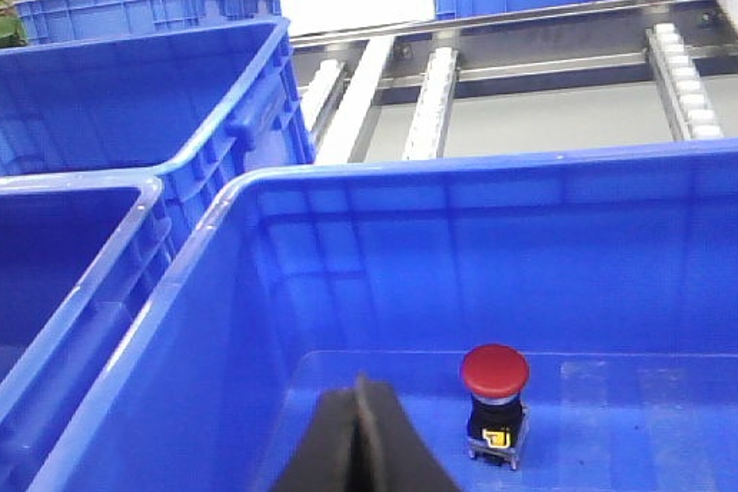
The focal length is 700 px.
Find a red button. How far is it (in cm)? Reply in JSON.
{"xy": [495, 369], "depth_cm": 41.0}
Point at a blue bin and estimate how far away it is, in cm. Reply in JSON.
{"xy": [641, 269], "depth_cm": 44.8}
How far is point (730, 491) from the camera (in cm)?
40.8
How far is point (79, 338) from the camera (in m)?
0.39
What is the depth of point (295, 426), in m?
0.50
